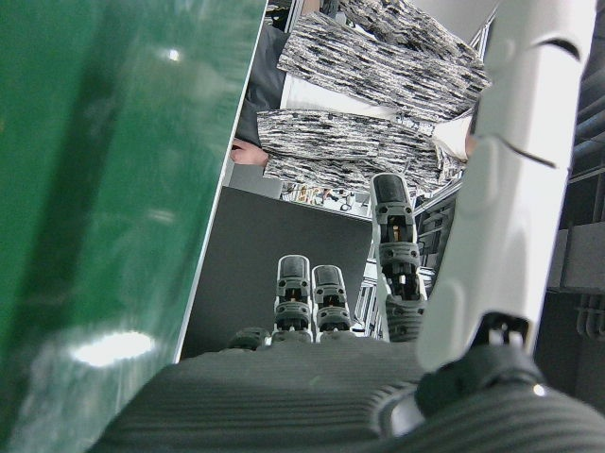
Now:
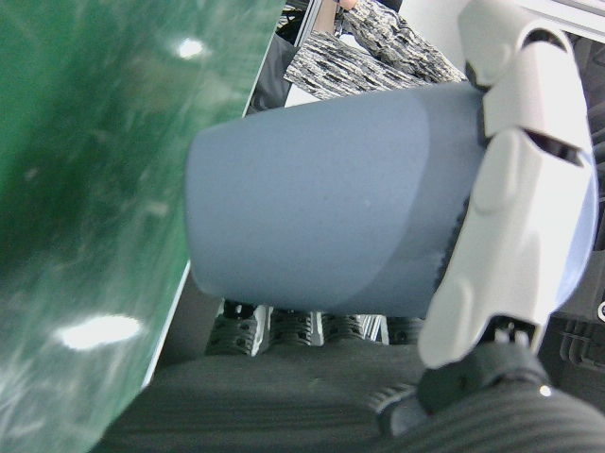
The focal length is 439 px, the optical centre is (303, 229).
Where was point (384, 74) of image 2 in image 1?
[377, 50]
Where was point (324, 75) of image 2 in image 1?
[317, 60]
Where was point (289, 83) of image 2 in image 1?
[283, 73]
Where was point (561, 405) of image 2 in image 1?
on the gripper
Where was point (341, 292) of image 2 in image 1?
moved
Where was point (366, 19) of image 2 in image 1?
out of view
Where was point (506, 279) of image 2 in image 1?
moved
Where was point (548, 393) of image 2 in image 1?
on the gripper
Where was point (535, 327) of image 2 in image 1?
on the gripper
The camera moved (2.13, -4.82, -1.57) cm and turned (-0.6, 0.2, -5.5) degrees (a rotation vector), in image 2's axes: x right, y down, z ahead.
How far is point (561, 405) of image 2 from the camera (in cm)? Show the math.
Same point in image 1: it moves with the camera, so can't triangulate
Depth ≈ 6.8 cm
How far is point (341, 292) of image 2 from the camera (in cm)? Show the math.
Same point in image 1: it moved, so can't triangulate
Depth ≈ 12.6 cm
